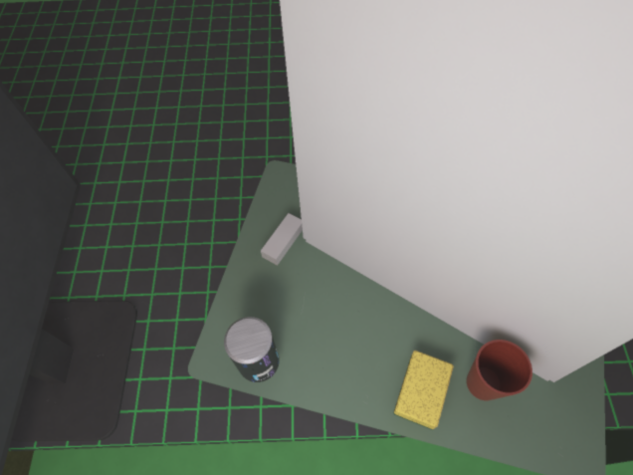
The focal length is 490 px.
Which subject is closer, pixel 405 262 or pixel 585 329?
pixel 585 329

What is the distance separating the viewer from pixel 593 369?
0.756 m

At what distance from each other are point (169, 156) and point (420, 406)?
66.5 centimetres

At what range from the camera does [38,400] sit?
0.747 m

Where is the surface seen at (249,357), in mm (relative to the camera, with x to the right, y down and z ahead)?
(-90, 162, 655)

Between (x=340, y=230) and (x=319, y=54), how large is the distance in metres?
0.326

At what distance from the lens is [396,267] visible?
2.458 feet

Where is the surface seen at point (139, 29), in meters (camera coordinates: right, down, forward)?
(-0.425, -0.500, 1.173)

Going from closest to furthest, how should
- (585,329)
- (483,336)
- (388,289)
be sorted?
(585,329) < (483,336) < (388,289)

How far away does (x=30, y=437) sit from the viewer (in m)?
0.721

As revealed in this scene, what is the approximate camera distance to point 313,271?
2.785 feet

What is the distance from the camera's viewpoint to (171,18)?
1189mm

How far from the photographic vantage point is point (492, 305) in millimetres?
671

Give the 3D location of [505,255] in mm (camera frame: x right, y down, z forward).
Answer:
(219, 21, 567)

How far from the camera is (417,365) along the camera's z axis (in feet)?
2.404

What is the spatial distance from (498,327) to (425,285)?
0.118 m

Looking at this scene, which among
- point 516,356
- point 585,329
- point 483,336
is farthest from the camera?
point 483,336

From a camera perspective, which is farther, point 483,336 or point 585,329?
point 483,336

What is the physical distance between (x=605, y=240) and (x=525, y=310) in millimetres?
196

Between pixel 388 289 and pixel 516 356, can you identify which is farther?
pixel 388 289

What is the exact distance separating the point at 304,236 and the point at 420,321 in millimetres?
249

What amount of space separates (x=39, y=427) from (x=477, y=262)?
675mm

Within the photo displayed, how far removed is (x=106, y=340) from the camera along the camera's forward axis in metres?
0.791
